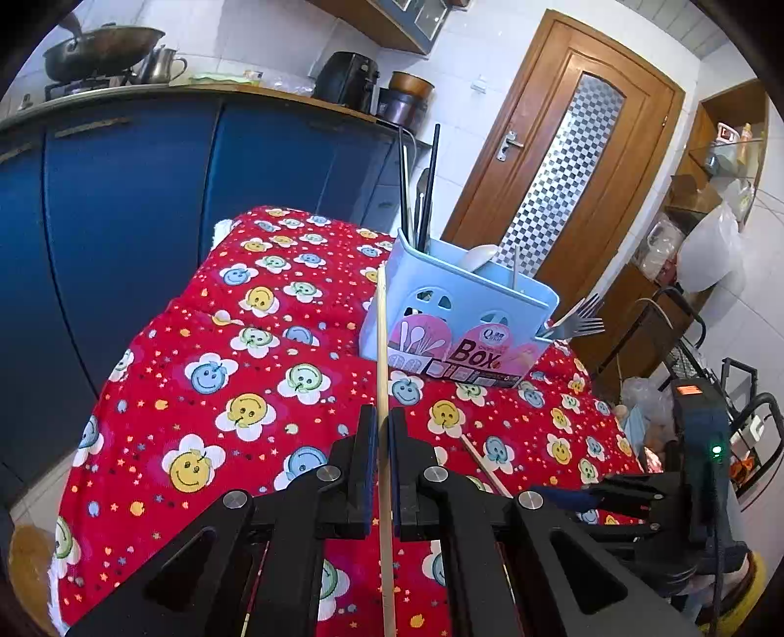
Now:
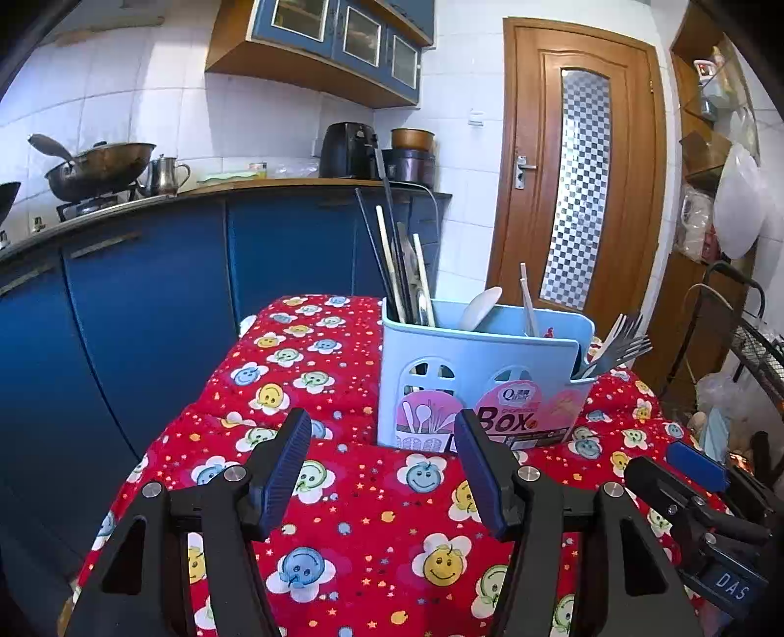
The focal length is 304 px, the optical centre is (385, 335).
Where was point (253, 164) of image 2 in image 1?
[248, 72]
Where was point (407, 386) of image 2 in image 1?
[409, 308]
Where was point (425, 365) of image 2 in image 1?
[430, 293]
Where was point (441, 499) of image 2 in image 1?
[421, 413]
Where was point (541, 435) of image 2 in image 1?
[499, 377]
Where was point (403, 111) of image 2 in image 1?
[410, 57]
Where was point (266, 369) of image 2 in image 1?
[256, 272]
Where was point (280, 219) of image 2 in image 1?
[269, 130]
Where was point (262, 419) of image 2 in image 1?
[252, 320]
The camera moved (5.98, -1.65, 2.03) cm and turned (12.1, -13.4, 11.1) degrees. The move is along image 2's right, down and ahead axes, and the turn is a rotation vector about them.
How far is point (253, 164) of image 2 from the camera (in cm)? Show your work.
Same point in image 1: (248, 72)
Lens distortion: too large to triangulate
Depth ≈ 99.3 cm
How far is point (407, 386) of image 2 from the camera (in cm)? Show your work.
Same point in image 1: (409, 308)
Lens distortion: small
Without the rotation = (409, 308) rotated by (-12.1, 13.4, -11.1) degrees = (484, 361)
Disparity in x = 484 - 407 = 77 px
Pixels from centre = 484 - 385 = 99 px
Depth = (focal length · move right - pixels from centre · move ahead) / disparity = (304 · 5.98 - 99 · 2.03) / 77 = (1817.92 - 200.97) / 77 = 1616.95 / 77 = 21.0 cm
